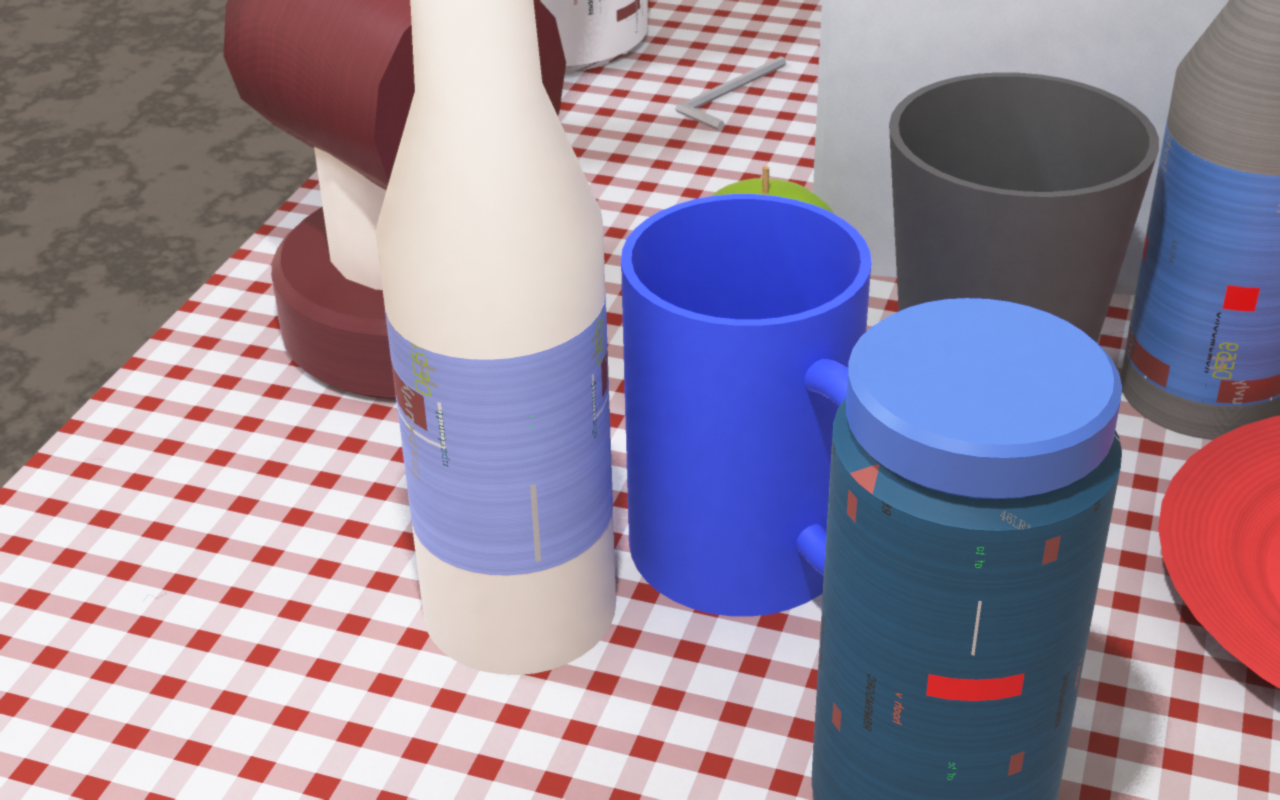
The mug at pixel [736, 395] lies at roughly 483 millimetres from the camera.
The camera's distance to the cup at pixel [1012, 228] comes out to 525 millimetres.
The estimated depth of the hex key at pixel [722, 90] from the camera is 817 millimetres.
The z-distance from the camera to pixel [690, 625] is 530 millimetres.
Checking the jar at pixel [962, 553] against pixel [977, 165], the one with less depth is the jar at pixel [962, 553].
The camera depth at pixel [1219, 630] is 504 millimetres.
